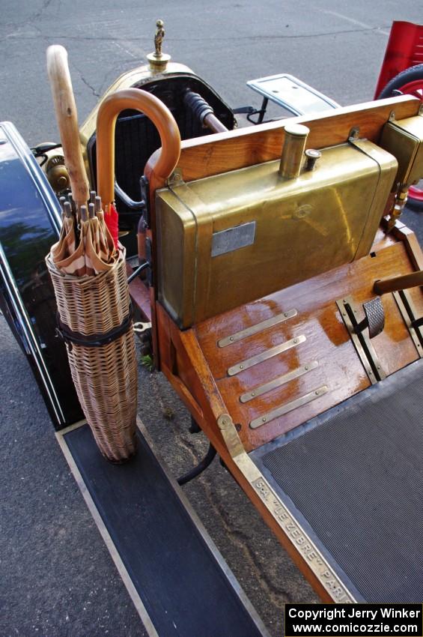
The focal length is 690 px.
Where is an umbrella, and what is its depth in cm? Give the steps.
Location: (90, 291)
Edges: (55, 45), (117, 462)
Size in the image = √((117 - 55)² + (462 - 45)²) = 422 px
True size ≈ 81.4 cm
Distance = focal length × true size / size in the image = 690 × 81.4 / 422 = 133.1 cm
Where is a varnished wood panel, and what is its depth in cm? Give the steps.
Location: (274, 136)
Edges: (153, 162), (418, 104)
Size in the image = √((418 - 153)² + (162 - 104)²) = 271 px
True size ≈ 56.6 cm
Distance = focal length × true size / size in the image = 690 × 56.6 / 271 = 144.1 cm
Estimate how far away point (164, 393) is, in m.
2.124
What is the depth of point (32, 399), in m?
2.078
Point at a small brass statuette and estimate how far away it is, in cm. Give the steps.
Location: (158, 54)
Edges: (157, 72), (160, 20)
Size in the image = √((160 - 157)² + (72 - 20)²) = 52 px
True size ≈ 14.6 cm
Distance = focal length × true size / size in the image = 690 × 14.6 / 52 = 193.7 cm
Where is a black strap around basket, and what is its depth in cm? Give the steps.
Location: (93, 337)
Edges: (58, 336), (131, 327)
Size in the image = √((131 - 58)² + (336 - 327)²) = 74 px
True size ≈ 14.8 cm
Distance = focal length × true size / size in the image = 690 × 14.8 / 74 = 138.0 cm
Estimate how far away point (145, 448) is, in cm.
174.8
